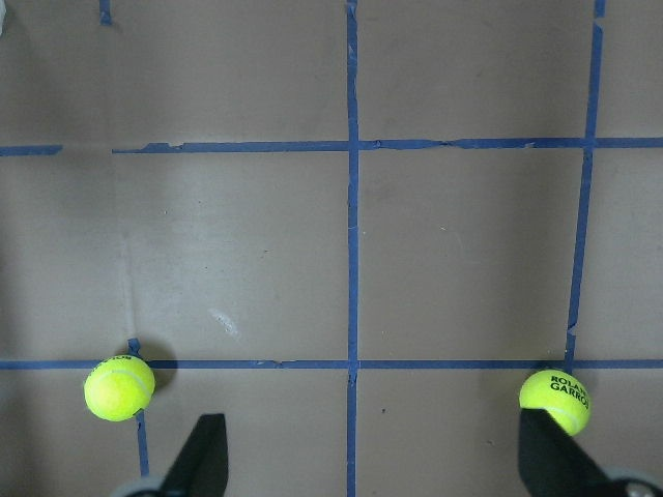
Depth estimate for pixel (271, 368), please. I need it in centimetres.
It's roughly 53.6 cm from the lens.

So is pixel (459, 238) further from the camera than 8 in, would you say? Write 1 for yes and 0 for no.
1

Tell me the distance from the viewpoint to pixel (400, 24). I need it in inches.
Around 18.2 in.

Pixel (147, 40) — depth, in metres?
Roughly 0.472 m.

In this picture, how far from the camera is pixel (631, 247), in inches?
Looks like 19.7 in.

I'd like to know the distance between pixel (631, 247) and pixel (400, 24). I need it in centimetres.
Around 33.1 cm, point to point.

